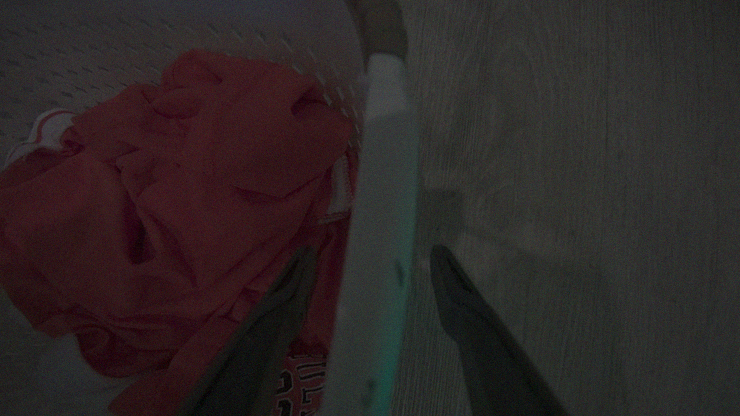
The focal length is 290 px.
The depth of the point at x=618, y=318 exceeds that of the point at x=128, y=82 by 0.031 m.
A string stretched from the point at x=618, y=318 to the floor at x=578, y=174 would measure 0.106 m.
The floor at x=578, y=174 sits 0.208 m from the camera.
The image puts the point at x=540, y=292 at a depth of 0.201 m.
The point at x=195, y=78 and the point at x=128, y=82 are 0.056 m apart.
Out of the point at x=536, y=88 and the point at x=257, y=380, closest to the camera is the point at x=257, y=380.
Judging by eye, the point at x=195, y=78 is 0.141 m from the camera.
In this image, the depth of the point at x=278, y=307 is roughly 0.082 m.
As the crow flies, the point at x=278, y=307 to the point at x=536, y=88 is 0.244 m.
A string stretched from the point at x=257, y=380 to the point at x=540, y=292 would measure 0.202 m.
